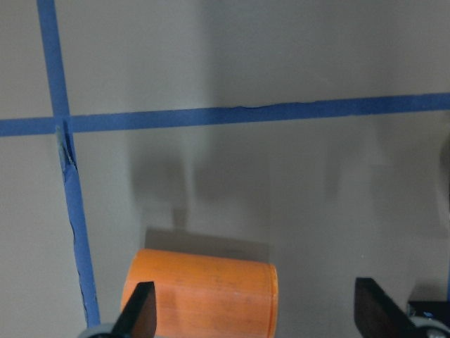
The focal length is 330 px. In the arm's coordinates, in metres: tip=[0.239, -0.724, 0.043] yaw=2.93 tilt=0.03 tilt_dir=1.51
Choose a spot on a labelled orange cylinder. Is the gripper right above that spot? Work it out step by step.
Labelled orange cylinder: pixel (211, 297)
Where the gripper would land: (249, 269)
Offset right in the picture ≈ -0.020 m
Offset up in the picture ≈ -0.010 m
Picture right, in the arm's axes = (cos(yaw), sin(yaw)) = (cos(2.93), sin(2.93)) = (-0.978, 0.210)
Picture up, in the arm's axes = (-sin(yaw), cos(yaw)) = (-0.210, -0.978)
Move = offset right · picture right + offset up · picture up = -0.020 · (-0.978, 0.210) + (-0.010) · (-0.210, -0.978) = (0.022, 0.006) m
Target = tip + move = (0.239, -0.724) + (0.022, 0.006) = (0.261, -0.718) m
Length of the move = √(0.022² + 0.006²) = 0.023 m
Lined up (within 0.02 m)? 0.023 ≥ 0.02, so no
